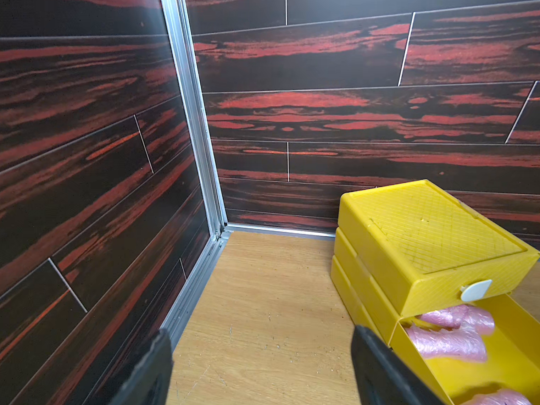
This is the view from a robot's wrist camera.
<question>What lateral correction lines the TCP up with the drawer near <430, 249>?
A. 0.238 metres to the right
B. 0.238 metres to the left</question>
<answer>A</answer>
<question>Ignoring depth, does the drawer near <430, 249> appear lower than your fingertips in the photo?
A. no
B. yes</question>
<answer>A</answer>
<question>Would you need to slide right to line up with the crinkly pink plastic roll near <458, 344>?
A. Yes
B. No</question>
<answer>A</answer>
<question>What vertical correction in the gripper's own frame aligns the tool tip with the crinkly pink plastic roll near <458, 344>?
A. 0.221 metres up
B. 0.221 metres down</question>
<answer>B</answer>
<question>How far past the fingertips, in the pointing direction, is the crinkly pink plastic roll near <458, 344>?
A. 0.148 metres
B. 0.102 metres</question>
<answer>A</answer>
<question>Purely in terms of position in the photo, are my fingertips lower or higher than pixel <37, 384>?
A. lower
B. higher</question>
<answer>B</answer>
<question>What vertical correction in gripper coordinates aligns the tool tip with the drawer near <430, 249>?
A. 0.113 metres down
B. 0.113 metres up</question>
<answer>A</answer>
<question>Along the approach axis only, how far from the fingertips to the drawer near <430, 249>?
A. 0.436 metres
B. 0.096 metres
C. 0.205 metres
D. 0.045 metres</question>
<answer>C</answer>
